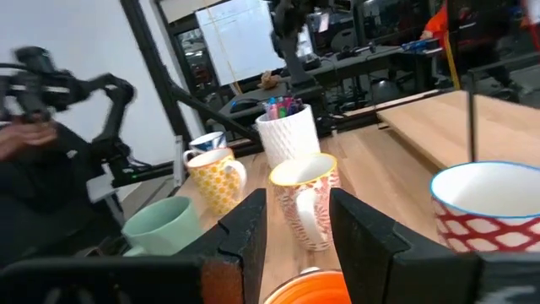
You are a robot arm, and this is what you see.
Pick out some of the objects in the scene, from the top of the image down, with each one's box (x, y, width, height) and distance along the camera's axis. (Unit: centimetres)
1. whiteboard: [196, 0, 117, 85], 306.8 cm
2. wooden board: [378, 91, 162, 77], 49.4 cm
3. wooden board: [176, 126, 261, 175], 51.5 cm
4. blue patterned mug: [182, 132, 45, 32], 61.9 cm
5. yellow patterned mug: [186, 148, 60, 67], 47.5 cm
6. pink patterned mug: [270, 153, 70, 98], 30.5 cm
7. pink patterned mug: [430, 161, 110, 91], 24.0 cm
8. green mug: [122, 197, 80, 60], 31.9 cm

